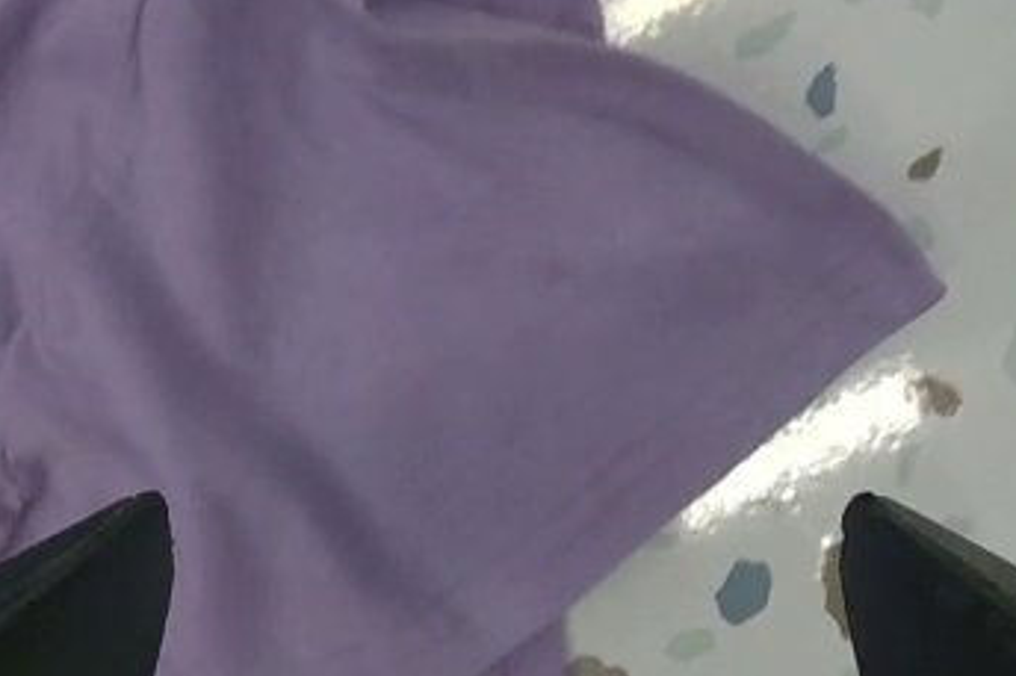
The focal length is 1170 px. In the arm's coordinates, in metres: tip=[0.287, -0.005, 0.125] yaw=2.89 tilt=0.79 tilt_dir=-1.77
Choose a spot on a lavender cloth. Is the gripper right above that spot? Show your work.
Lavender cloth: pixel (276, 214)
Spot straight below the gripper: (536, 421)
Error right in the picture ≈ -0.057 m
Error up in the picture ≈ 0.046 m
Picture right, in the arm's axes = (cos(yaw), sin(yaw)) = (cos(2.89), sin(2.89)) = (-0.969, 0.249)
Picture up, in the arm's axes = (-sin(yaw), cos(yaw)) = (-0.249, -0.969)
Move = error right × picture right + error up × picture up = -0.057 × (-0.969, 0.249) + 0.046 × (-0.249, -0.969) = (0.044, -0.059) m
New position = tip + move = (0.287, -0.005) + (0.044, -0.059) = (0.331, -0.064) m
Length of the move = √(0.044² + (-0.059)²) = 0.074 m
Lined up (within 0.02 m)? 0.074 ≥ 0.02, so no
